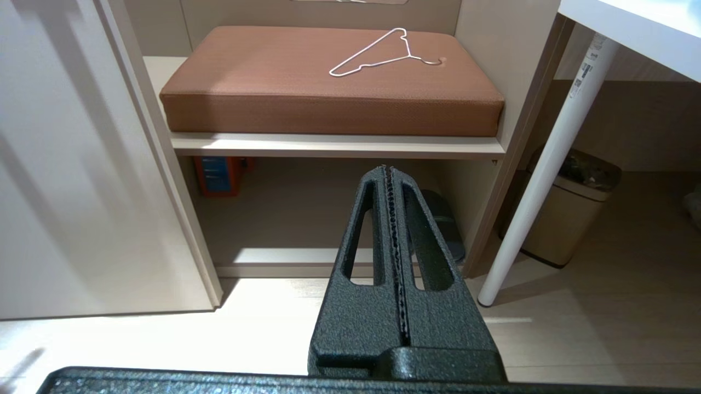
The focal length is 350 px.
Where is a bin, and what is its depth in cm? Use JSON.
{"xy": [587, 179], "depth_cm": 84.4}
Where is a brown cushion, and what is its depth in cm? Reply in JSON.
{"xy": [252, 85], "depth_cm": 69.2}
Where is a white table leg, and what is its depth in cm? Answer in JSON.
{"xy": [599, 55], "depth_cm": 50.4}
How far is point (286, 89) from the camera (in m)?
0.690
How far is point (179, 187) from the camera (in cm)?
65.7
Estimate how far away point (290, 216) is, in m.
1.058
